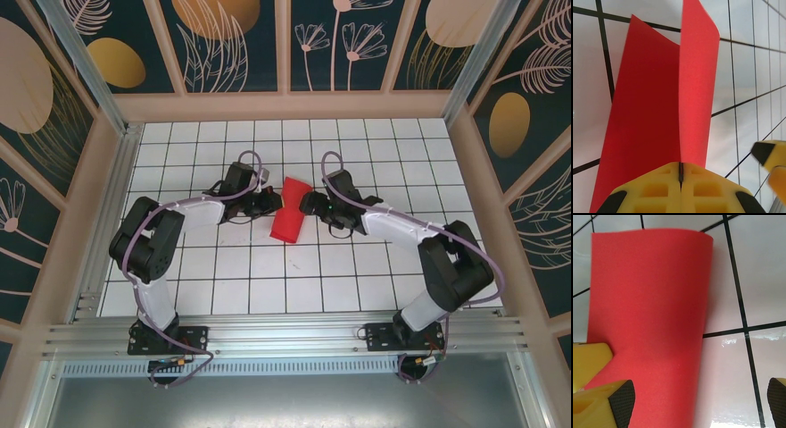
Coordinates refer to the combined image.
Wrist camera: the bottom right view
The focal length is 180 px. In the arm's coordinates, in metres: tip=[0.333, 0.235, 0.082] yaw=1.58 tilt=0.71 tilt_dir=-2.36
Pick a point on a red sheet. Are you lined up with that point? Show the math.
Red sheet: at (649, 303)
Where the gripper would land if lowered straight down: (742, 363)
Offset right in the image ~ -0.058 m
Offset up in the image ~ 0.053 m
Image right, in the arm's axes = (cos(yaw), sin(yaw)) = (cos(1.58), sin(1.58)) = (-0.009, 1.000)
Image up, in the arm's axes = (-sin(yaw), cos(yaw)) = (-1.000, -0.009)
Move = offset right * image right + offset up * image up = -0.058 * (-0.009, 1.000) + 0.053 * (-1.000, -0.009) = (-0.052, -0.058) m
Goal = tip + move = (0.333, 0.235) + (-0.052, -0.058) = (0.281, 0.177) m
Distance to move = sqrt((-0.052)**2 + (-0.058)**2) = 0.078 m
Lined up (within 0.02 m)? 0.078 >= 0.02, so no
